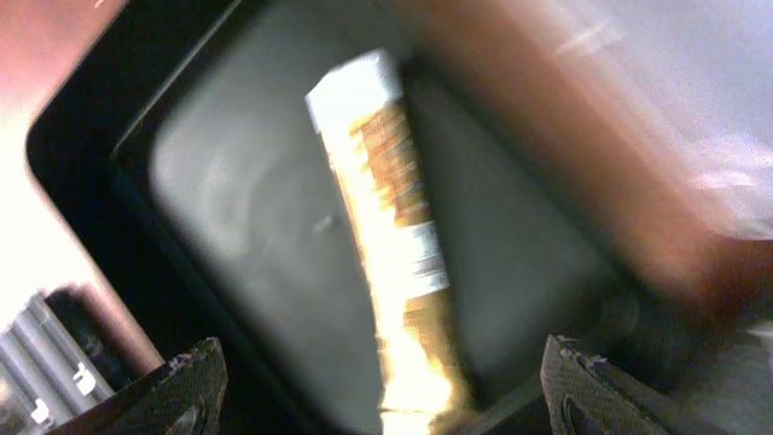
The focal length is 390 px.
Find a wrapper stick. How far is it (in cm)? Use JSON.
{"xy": [355, 98], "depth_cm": 19.0}
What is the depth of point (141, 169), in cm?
22.6
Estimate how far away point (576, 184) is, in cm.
17.3
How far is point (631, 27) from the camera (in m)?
0.161
